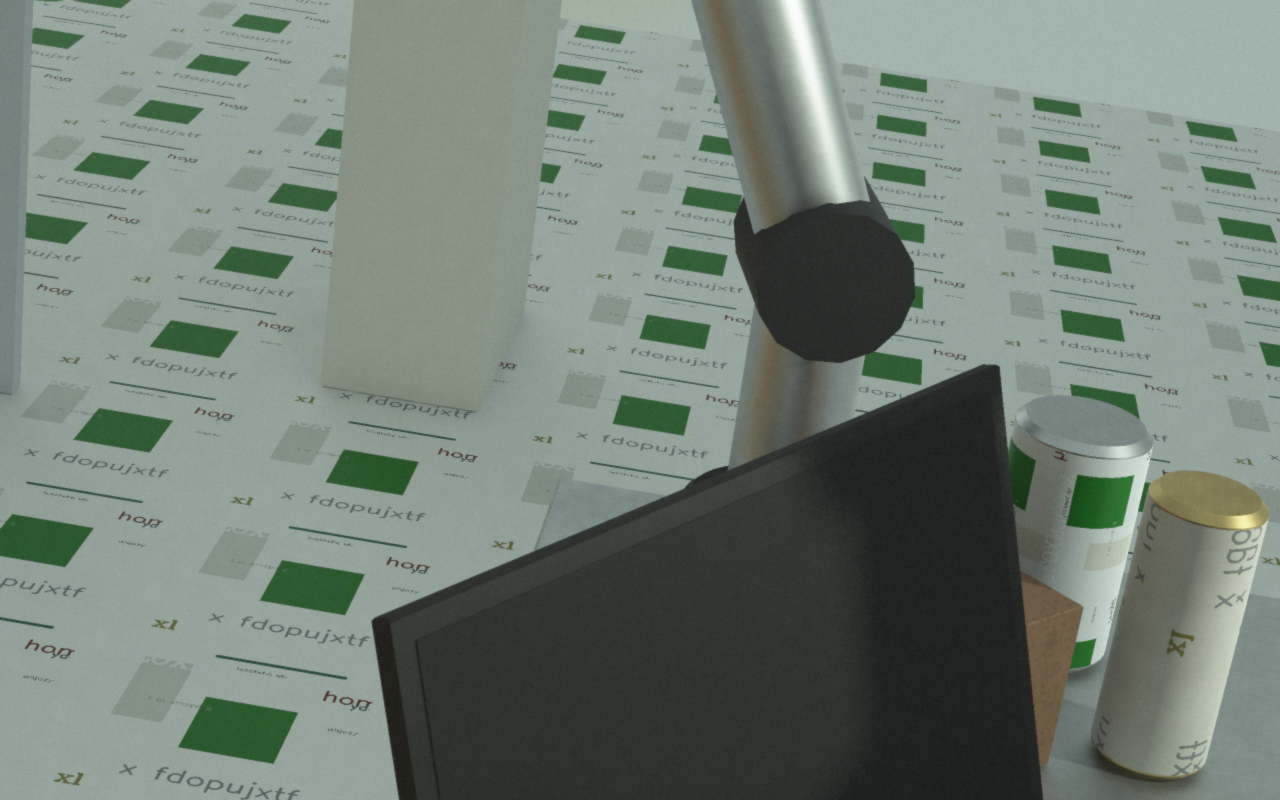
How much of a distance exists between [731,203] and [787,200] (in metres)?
3.36

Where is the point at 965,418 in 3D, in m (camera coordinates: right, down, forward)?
(0.127, 0.007, 0.958)

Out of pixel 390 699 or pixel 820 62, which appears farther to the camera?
pixel 820 62

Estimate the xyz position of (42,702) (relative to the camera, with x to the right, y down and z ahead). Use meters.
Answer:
(-0.643, 0.326, 2.648)

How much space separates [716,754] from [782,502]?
0.09 meters

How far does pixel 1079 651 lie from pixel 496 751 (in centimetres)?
49.7

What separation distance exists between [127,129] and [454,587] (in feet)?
12.55

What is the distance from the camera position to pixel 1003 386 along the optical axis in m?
3.85

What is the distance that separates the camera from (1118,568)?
46.34 inches

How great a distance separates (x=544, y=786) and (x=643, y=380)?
9.550 ft

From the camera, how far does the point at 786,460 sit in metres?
0.87

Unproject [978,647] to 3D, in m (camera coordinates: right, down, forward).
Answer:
(0.134, 0.098, 0.970)

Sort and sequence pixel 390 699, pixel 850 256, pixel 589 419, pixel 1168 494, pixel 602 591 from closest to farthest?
1. pixel 390 699
2. pixel 602 591
3. pixel 1168 494
4. pixel 850 256
5. pixel 589 419

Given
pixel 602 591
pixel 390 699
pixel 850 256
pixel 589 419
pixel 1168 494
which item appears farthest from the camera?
pixel 589 419

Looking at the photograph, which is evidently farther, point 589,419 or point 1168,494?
point 589,419

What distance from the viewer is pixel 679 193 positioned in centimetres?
451.4

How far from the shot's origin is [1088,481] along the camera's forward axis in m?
1.15

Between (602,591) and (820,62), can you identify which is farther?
(820,62)

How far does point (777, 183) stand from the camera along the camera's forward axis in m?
1.15

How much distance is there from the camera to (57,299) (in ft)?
12.05

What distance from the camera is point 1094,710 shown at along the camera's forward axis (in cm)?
116.3

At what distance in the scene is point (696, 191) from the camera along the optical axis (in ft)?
14.89

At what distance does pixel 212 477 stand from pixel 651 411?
69.4cm
